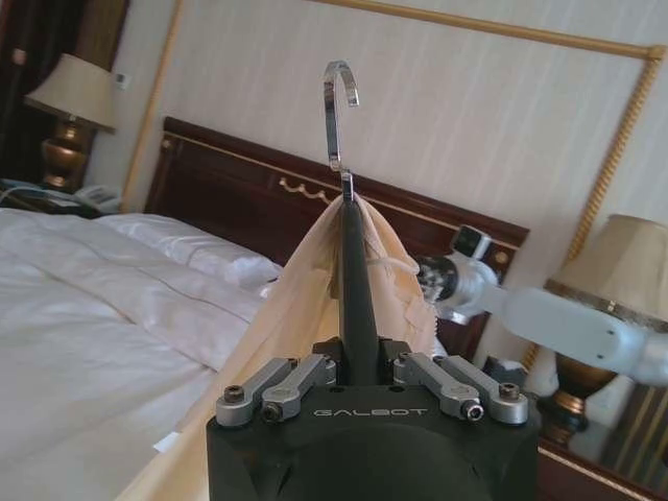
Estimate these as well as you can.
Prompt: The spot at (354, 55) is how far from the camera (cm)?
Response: The depth is 199.0 cm.

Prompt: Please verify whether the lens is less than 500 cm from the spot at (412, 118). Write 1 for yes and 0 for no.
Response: 1

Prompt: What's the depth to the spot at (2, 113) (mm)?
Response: Somewhere near 2997 mm.

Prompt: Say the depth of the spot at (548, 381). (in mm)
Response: About 1612 mm from the camera.

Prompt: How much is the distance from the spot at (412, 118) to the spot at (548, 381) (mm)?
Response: I'd say 1260 mm.

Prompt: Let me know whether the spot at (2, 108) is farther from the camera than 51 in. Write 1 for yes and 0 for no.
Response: 1

